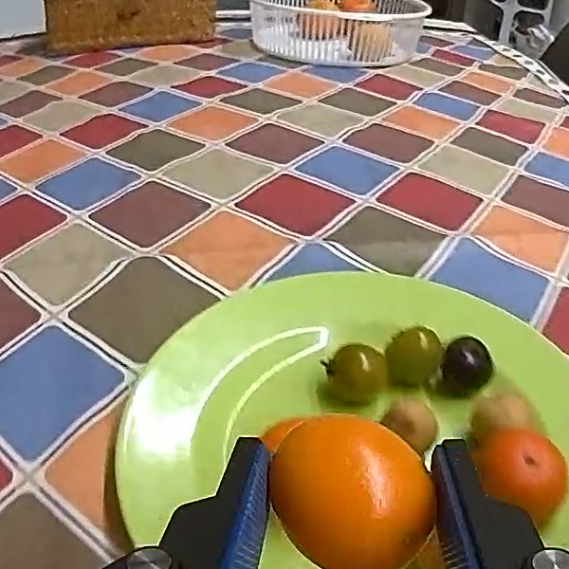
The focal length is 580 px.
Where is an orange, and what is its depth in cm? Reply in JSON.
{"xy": [354, 499], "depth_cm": 10.4}
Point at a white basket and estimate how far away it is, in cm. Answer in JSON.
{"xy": [375, 36], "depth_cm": 70.0}
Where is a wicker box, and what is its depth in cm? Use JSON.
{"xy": [143, 7], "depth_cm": 70.5}
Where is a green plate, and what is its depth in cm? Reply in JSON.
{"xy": [243, 366], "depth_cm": 27.2}
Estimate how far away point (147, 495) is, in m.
0.205
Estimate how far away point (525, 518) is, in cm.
9.3
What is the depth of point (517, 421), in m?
0.241
